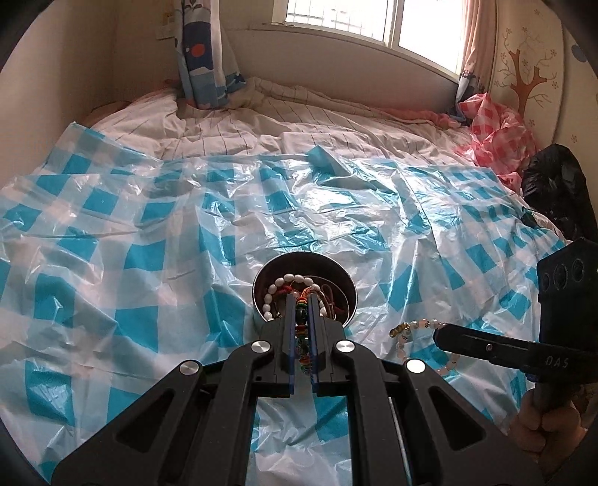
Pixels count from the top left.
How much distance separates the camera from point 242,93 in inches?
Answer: 31.2 inches
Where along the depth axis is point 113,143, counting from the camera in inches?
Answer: 13.6 inches
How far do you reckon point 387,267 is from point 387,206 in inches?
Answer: 6.4 inches
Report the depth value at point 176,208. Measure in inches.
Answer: 13.0 inches
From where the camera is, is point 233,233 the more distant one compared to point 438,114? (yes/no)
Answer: no
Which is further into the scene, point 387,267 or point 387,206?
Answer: point 387,206
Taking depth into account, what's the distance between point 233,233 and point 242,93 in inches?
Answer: 31.1 inches
